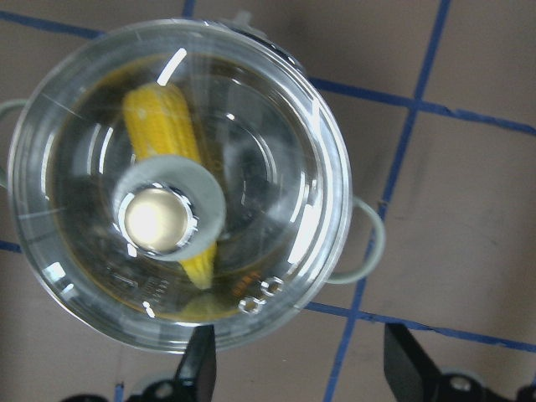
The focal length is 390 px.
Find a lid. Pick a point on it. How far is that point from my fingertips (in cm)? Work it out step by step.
Where the fingertips would meet: at (298, 341), depth ≈ 16.0 cm
Lid: at (276, 167), depth ≈ 35.5 cm
Ahead = object depth − fingertip depth = 35.5 − 16.0 = 19.5 cm
Right of the fingertips ≈ -0.5 cm
Down from the fingertips ≈ -8.8 cm
Distance = √(ahead² + right² + down²) = √(19.5² + (-0.5)² + (-8.8)²) = 21.4 cm
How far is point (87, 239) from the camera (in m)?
0.315
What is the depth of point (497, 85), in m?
0.391
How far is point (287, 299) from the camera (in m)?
0.297
